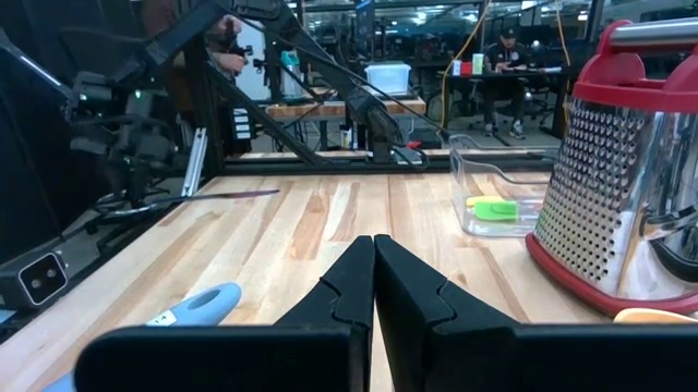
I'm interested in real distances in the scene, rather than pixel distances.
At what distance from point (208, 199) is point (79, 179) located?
2.528 metres

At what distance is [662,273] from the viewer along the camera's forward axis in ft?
1.030

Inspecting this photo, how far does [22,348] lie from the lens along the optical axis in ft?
1.069

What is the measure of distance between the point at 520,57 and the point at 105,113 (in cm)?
383.1

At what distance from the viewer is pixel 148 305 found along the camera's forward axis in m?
0.377

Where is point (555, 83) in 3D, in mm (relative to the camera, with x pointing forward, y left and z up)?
(3568, -2100, 1154)

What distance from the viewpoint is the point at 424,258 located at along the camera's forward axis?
43.8 centimetres

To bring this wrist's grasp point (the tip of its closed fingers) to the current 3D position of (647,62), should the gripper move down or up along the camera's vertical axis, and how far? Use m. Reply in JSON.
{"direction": "up", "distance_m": 0.155}

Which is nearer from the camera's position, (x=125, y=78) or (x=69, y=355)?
(x=69, y=355)

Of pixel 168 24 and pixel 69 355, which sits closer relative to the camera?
pixel 69 355

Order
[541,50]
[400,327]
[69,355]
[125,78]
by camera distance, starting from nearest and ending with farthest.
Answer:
1. [400,327]
2. [69,355]
3. [125,78]
4. [541,50]

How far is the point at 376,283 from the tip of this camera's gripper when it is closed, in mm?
20

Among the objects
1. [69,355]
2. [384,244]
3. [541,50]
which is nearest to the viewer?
[384,244]

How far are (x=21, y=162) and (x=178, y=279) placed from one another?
2488mm

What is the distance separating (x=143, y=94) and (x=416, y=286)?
0.694 meters

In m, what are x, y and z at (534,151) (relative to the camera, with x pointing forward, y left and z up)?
(0.779, -0.411, 0.099)

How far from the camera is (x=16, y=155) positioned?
2100mm

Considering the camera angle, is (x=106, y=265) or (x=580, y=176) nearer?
(x=580, y=176)

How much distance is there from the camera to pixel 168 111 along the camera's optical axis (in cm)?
66.9

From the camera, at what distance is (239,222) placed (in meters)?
0.557

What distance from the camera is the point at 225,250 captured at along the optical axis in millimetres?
476

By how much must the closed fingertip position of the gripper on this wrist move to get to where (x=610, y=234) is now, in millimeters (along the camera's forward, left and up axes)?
(206, -224, -16)

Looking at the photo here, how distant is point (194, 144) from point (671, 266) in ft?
2.485

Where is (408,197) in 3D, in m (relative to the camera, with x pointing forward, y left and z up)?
(0.623, -0.104, -0.001)

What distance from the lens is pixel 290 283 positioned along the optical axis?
0.404 m

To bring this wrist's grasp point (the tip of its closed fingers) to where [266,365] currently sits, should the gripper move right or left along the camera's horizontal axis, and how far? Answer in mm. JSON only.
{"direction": "left", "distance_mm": 19}

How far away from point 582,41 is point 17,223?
480.9cm
